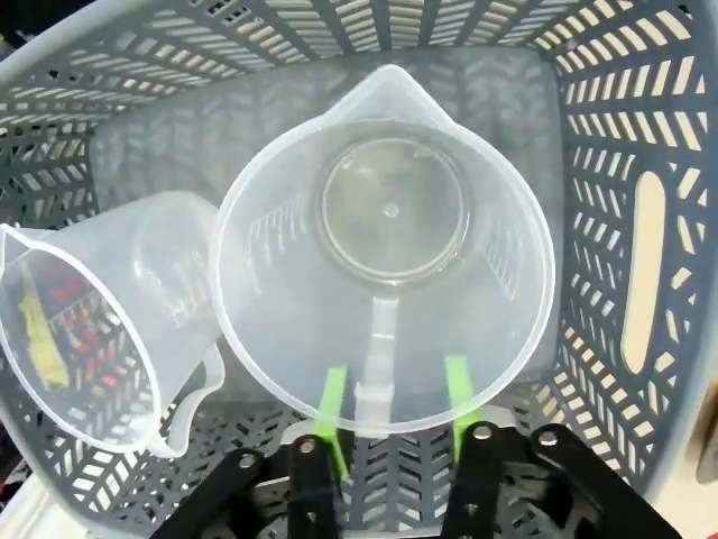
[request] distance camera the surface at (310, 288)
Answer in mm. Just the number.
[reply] 173
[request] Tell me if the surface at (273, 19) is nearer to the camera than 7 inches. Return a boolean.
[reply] true
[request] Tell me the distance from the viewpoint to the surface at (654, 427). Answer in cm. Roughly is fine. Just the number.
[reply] 12
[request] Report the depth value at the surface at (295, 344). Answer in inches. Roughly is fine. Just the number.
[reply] 6
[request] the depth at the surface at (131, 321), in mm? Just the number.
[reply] 117
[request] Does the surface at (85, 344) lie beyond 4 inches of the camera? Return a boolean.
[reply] true
